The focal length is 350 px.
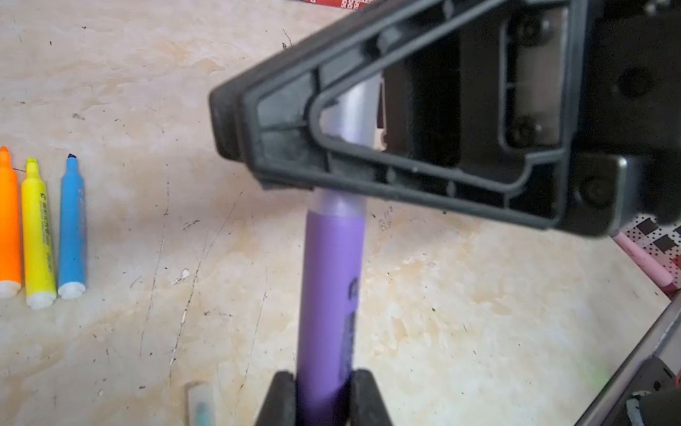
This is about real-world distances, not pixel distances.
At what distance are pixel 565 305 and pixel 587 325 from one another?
0.030m

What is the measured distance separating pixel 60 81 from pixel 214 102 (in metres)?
0.373

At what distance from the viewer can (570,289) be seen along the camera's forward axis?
461 mm

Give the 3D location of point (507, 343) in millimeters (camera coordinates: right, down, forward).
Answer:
(166, 121, 368)

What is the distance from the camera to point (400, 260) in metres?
0.374

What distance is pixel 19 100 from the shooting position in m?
0.298

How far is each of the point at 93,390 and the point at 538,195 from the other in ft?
0.841

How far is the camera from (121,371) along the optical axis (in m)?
0.222

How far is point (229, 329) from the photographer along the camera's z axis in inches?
10.42

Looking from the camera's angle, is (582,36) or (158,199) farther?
(158,199)

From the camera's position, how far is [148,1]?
46.2 cm

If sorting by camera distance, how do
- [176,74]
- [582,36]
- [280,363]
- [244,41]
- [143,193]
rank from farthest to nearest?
[244,41]
[176,74]
[143,193]
[280,363]
[582,36]

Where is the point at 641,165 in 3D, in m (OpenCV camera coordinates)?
(0.070, -0.011, 0.085)

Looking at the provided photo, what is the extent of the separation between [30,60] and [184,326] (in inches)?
12.04

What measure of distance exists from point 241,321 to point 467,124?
9.08 inches

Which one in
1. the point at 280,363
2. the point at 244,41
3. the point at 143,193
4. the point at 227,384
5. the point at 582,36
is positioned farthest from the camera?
the point at 244,41

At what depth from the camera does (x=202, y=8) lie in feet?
1.661

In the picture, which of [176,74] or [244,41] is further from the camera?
[244,41]

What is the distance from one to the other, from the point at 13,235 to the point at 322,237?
0.863 ft

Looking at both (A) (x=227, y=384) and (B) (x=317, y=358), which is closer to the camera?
(B) (x=317, y=358)

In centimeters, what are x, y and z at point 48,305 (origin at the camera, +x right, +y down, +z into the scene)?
(-19.3, 5.8, 22.4)

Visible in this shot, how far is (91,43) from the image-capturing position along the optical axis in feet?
1.226

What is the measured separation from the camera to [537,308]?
0.416m
